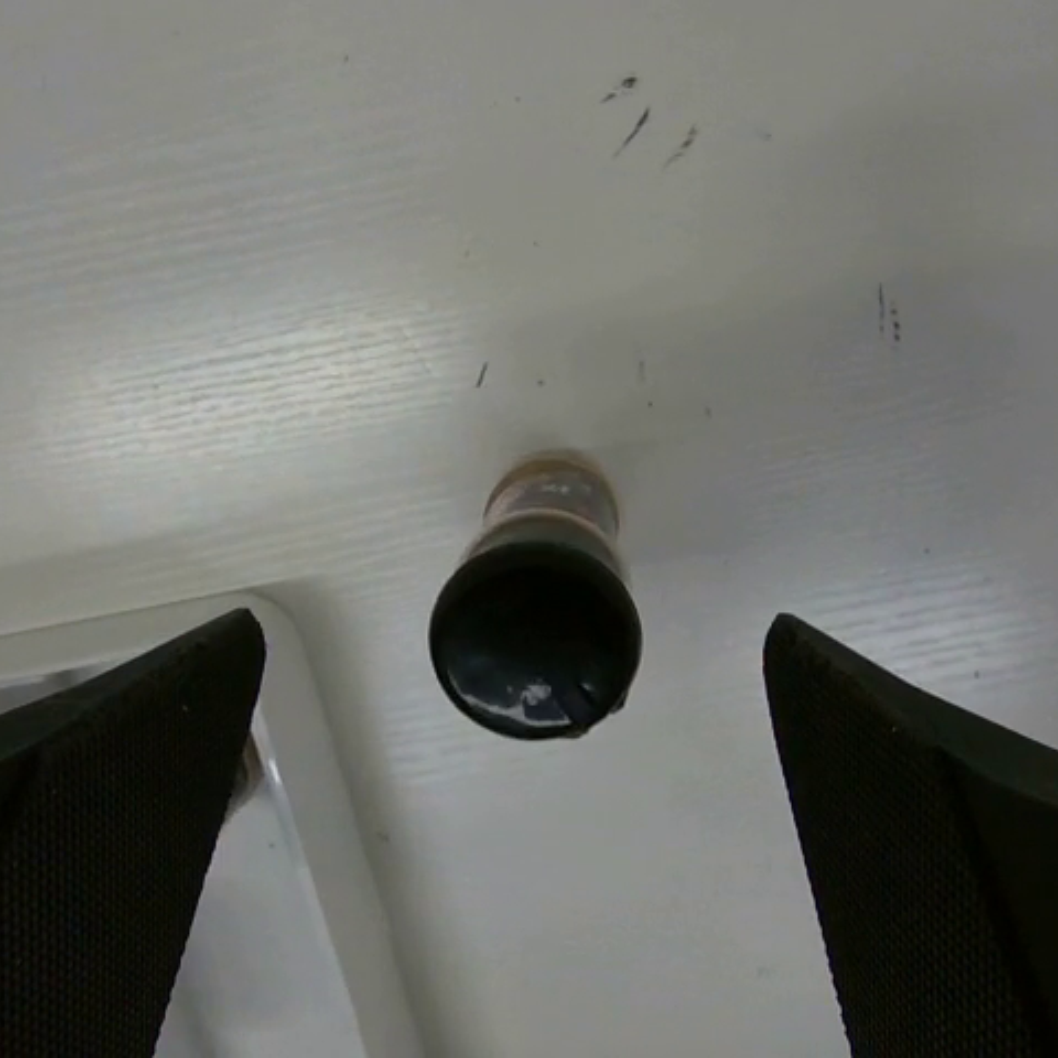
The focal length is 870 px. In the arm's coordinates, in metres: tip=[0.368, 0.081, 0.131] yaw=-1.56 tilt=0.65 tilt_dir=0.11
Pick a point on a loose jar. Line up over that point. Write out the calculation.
Loose jar: pixel (536, 640)
Spot straight below the gripper: (517, 611)
Gap right in the picture ≈ 0.003 m
Gap up in the picture ≈ -0.006 m
Picture right, in the arm's axes = (cos(yaw), sin(yaw)) = (cos(-1.56), sin(-1.56)) = (0.011, -1.000)
Picture up, in the arm's axes = (-sin(yaw), cos(yaw)) = (1.000, 0.011)
Move = gap right · picture right + gap up · picture up = 0.003 · (0.011, -1.000) + (-0.006) · (1.000, 0.011) = (-0.006, -0.003) m
New position = tip + move = (0.368, 0.081) + (-0.006, -0.003) = (0.362, 0.078) m
Distance to move = √((-0.006)² + (-0.003)²) = 0.007 m
Lined up before moving (within 0.02 m)? 0.007 < 0.02, so yes
